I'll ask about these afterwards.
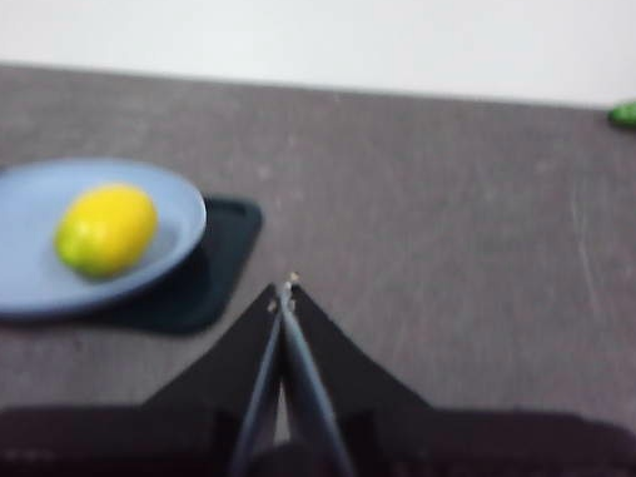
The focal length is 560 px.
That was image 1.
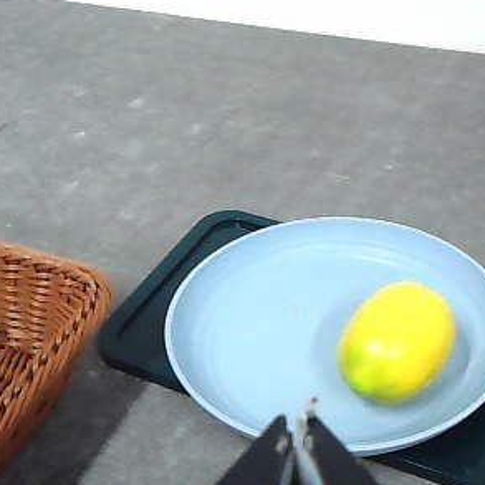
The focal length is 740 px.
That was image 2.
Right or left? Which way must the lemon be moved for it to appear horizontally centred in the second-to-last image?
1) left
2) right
2)
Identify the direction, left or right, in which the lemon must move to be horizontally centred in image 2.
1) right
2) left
2)
